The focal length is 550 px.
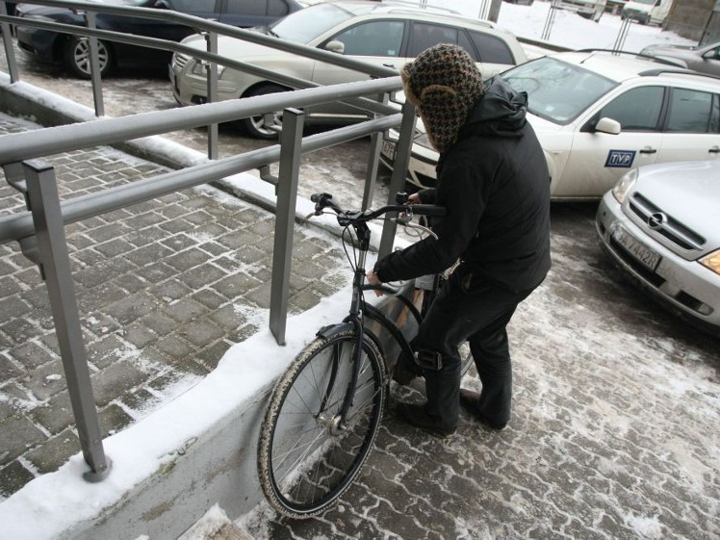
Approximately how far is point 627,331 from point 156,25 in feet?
27.8

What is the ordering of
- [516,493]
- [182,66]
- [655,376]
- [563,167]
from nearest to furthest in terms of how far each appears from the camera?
[516,493] < [655,376] < [563,167] < [182,66]

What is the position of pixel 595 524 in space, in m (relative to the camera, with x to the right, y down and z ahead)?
(1.19, 1.29, 2.76)

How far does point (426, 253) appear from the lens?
2364mm

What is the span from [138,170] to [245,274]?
71.4 inches

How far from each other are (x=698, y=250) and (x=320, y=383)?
11.6 feet

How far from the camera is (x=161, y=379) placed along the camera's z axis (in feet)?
7.94

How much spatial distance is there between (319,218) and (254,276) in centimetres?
83

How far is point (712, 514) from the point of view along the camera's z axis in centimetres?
293

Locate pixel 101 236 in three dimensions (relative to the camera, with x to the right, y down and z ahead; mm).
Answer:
(-1613, -211, 3436)

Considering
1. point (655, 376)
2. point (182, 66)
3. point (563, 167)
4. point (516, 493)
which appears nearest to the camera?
point (516, 493)

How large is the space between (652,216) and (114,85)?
8.03 m

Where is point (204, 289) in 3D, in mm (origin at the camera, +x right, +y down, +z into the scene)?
(-873, 108, 3085)

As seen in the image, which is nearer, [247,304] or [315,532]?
[315,532]

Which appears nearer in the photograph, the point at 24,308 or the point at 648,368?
the point at 24,308

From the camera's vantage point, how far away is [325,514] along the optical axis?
261cm

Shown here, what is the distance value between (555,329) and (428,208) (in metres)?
2.60

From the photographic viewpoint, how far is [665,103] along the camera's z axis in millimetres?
6262

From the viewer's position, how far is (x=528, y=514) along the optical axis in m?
2.75

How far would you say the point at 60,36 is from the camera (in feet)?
27.8

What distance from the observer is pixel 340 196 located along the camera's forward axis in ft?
19.5

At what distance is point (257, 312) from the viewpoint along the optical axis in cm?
294

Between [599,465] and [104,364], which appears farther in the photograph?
[599,465]
